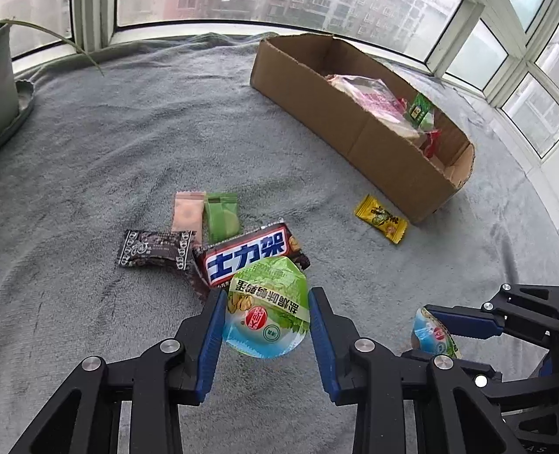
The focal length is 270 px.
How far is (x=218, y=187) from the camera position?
198 millimetres

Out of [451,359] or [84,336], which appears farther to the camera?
[84,336]

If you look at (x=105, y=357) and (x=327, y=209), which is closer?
(x=105, y=357)

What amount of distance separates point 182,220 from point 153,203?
0.03m

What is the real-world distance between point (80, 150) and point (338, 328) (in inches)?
9.25

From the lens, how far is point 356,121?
0.22 metres

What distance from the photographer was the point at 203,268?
15.1 centimetres

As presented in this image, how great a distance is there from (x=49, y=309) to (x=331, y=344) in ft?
0.54

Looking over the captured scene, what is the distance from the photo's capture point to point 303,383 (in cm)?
14.4

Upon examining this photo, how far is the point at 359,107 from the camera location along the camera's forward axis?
212 mm

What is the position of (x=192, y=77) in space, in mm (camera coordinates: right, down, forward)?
(-101, -179, 272)

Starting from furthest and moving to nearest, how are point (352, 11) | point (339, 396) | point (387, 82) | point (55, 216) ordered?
point (352, 11), point (387, 82), point (55, 216), point (339, 396)

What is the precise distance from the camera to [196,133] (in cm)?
22.3

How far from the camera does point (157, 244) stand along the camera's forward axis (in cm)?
15.2

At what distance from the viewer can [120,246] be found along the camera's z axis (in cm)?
15.2

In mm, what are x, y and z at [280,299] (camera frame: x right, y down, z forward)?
(0, 29, 105)

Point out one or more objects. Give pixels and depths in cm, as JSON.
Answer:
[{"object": "green-topped quail-egg pouch", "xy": [268, 307], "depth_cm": 10.2}]

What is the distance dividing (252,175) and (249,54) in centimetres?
25.4
